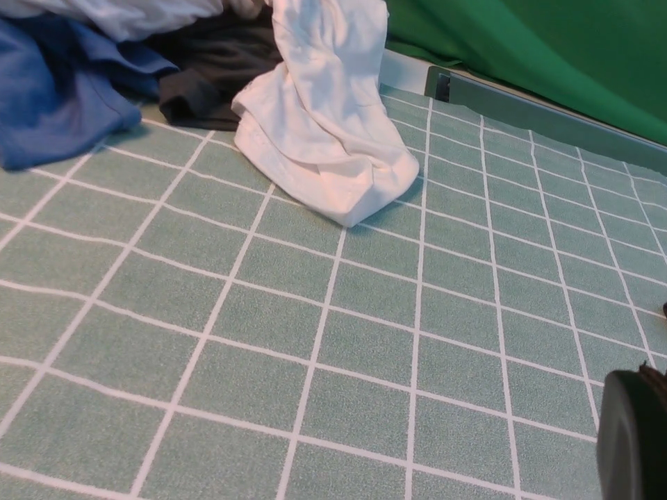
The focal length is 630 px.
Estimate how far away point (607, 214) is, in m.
0.49
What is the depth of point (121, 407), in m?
0.23
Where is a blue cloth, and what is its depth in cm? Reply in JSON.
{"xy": [51, 106], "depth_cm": 33.5}
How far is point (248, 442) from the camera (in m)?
0.24
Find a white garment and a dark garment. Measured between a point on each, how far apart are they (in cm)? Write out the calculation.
White garment: pixel (316, 136), depth ≈ 39.7 cm
Dark garment: pixel (220, 49), depth ≈ 40.2 cm
Gap across the image ≈ 8.3 cm
Depth gap = 40.2 - 39.7 = 0.5 cm
Straight-line distance = √(gap across the image² + depth gap²) = √(8.3² + 0.5²) = 8.3 cm
